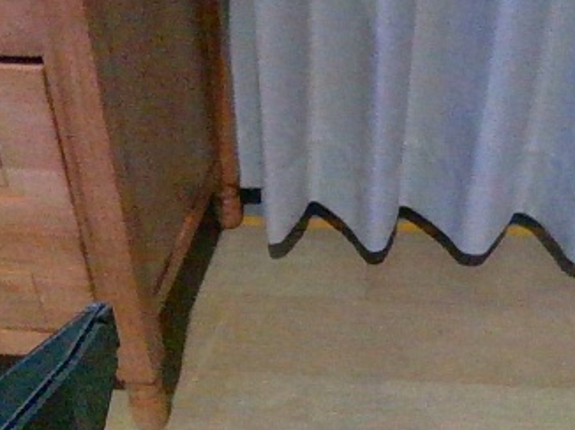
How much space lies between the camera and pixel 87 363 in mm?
93

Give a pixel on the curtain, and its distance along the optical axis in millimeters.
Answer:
(517,7), 737 millimeters

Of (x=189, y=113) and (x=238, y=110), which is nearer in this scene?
(x=189, y=113)

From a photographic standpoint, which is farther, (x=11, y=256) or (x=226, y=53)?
(x=226, y=53)

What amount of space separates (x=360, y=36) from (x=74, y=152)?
15.78 inches

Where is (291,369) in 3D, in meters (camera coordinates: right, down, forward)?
(0.006, 0.173, 0.806)

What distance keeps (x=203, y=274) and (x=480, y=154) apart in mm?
390

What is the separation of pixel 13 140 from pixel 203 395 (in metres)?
0.369

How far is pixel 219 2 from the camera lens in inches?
31.38

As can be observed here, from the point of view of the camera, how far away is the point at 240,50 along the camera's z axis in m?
0.851

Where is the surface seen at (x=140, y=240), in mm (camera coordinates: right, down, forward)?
(-123, 21, 603)

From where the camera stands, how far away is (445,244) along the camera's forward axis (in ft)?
3.211

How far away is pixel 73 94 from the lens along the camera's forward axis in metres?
0.502

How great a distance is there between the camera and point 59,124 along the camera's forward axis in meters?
0.520

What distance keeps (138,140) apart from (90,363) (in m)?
0.504

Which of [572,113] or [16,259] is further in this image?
[572,113]

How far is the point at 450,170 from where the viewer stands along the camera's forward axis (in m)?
0.903

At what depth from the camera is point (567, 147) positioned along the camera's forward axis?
0.851m
